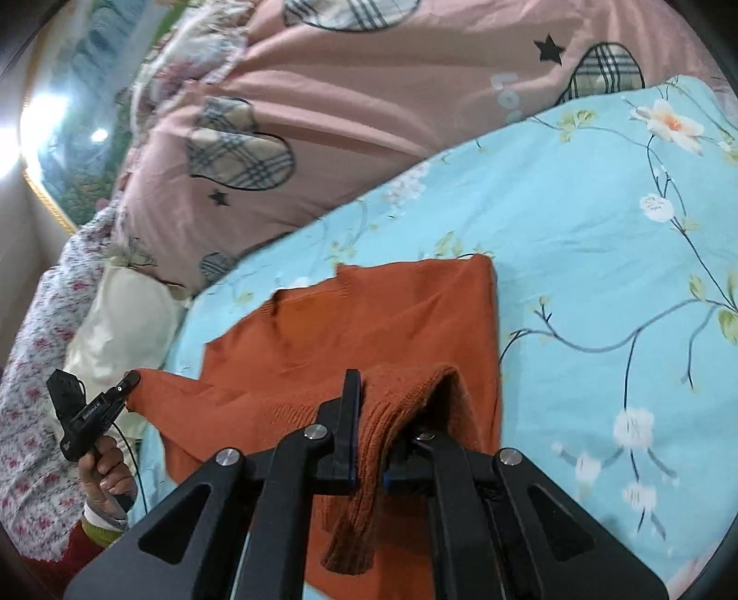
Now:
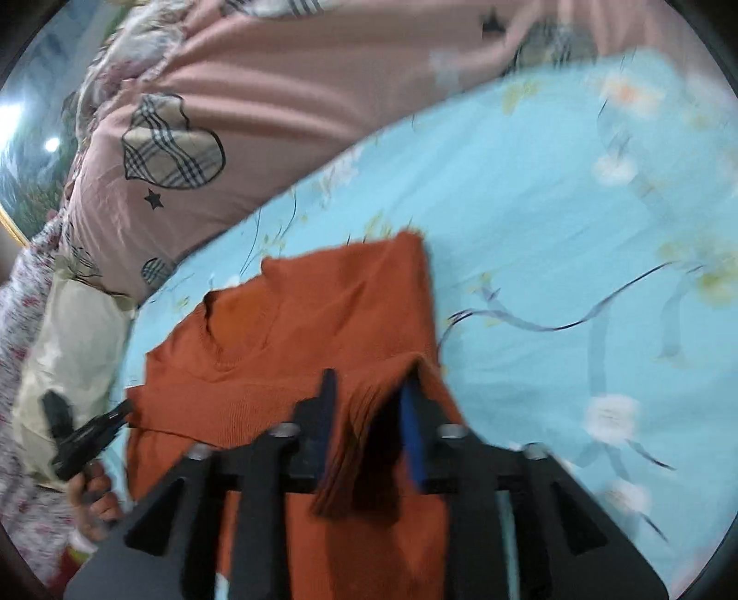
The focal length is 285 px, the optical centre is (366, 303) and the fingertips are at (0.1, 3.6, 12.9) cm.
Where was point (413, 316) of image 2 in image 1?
[481, 330]
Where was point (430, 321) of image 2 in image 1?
[495, 335]
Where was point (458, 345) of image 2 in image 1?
[517, 358]
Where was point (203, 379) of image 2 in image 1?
[268, 373]
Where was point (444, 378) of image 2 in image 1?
[503, 385]
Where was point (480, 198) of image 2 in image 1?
[542, 226]
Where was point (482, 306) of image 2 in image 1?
[539, 326]
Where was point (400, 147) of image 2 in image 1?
[466, 168]
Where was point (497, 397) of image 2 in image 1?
[545, 404]
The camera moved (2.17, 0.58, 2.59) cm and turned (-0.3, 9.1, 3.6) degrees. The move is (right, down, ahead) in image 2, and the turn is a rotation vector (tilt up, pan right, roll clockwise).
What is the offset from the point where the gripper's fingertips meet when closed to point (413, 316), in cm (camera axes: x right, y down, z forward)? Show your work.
Match in image 1: (481, 330)
Lens distortion: too large to triangulate
Depth ≈ 16.4 cm
Right of the camera = (x - centre x) · depth / focal length = (413 - 366) · 16.4 / 285 = 2.7 cm
Down from the camera = (y - centre y) · depth / focal length = (316 - 303) · 16.4 / 285 = 0.7 cm
From the fingertips = (right, down, depth) - fingertips = (2.7, 0.7, 16.4) - (0.1, 3.6, 12.9) = (2.6, -2.9, 3.5) cm
Is that point where the fingertips would close? no
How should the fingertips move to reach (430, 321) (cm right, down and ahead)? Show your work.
Match in image 1: (495, 335)
Lens distortion: too large to triangulate
Depth ≈ 16.4 cm
Right of the camera = (x - centre x) · depth / focal length = (430 - 366) · 16.4 / 285 = 3.7 cm
Down from the camera = (y - centre y) · depth / focal length = (321 - 303) · 16.4 / 285 = 1.0 cm
From the fingertips = (right, down, depth) - fingertips = (3.7, 1.0, 16.4) - (0.1, 3.6, 12.9) = (3.6, -2.6, 3.5) cm
Is that point where the fingertips would close? no
